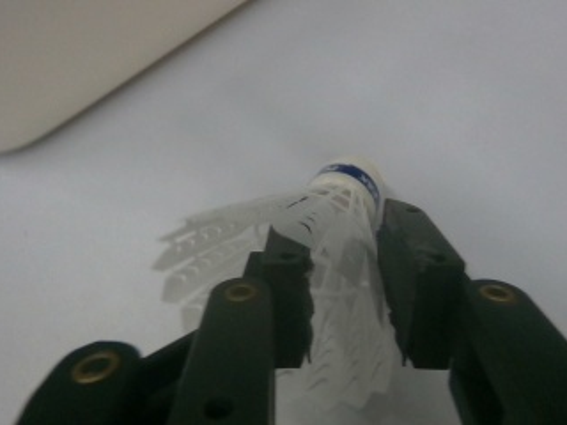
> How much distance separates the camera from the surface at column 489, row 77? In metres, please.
about 0.175 metres
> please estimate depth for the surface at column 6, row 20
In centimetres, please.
about 13.2 centimetres
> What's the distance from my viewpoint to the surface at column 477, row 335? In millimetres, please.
about 61 millimetres
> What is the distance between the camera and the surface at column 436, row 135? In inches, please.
about 6.4 inches
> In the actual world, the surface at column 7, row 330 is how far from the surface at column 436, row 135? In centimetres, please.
about 18.3 centimetres
